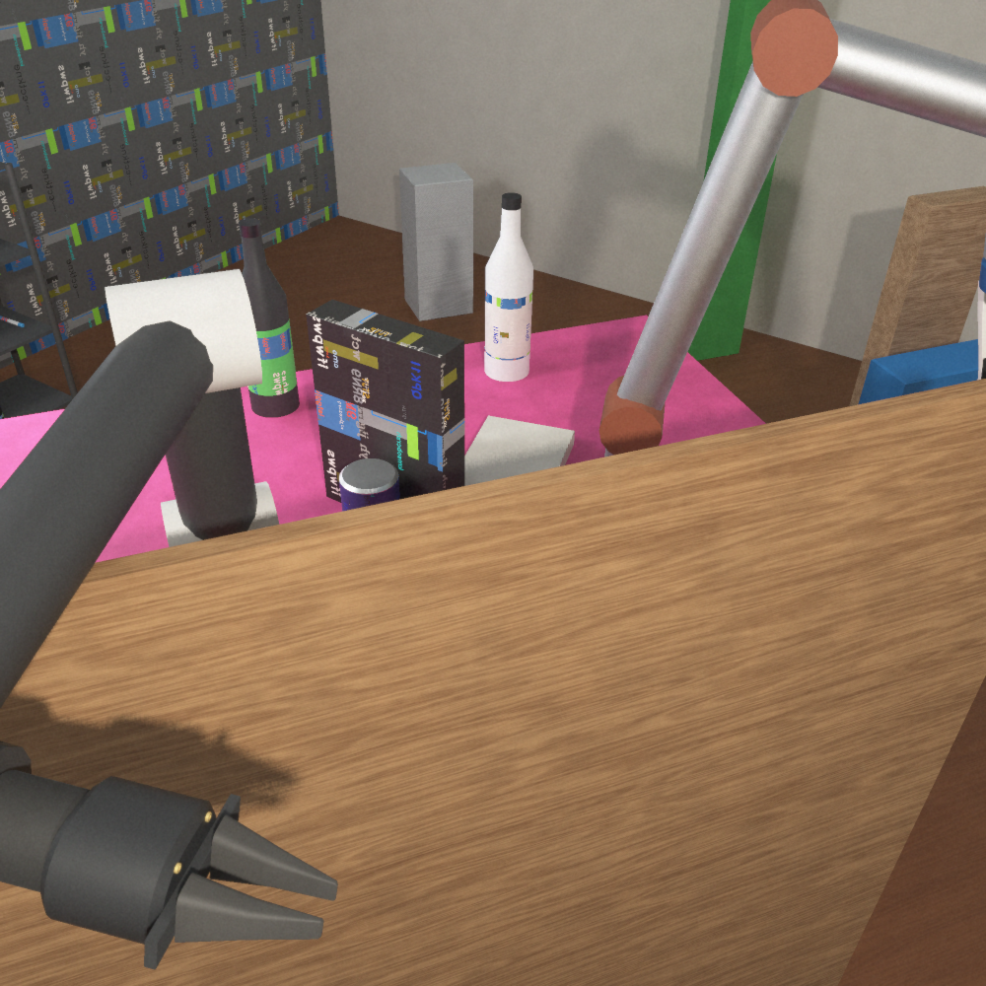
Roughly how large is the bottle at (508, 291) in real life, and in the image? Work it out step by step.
Physical span ≈ 30.5 cm
Endpoints: (505, 381), (512, 194)
Apparent span = √((512 - 505)² + (381 - 194)²) = 187 px
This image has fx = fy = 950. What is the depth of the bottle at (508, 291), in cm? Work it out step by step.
Depth = focal length × physical span / apparent span = 950 × 30.5 / 187 = 154.9 cm
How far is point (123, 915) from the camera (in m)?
0.441
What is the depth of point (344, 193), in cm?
444.7
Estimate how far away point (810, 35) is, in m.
0.876
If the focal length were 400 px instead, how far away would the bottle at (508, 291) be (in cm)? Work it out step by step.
Depth = focal length × physical span / apparent span = 400 × 30.5 / 187 = 65.2 cm
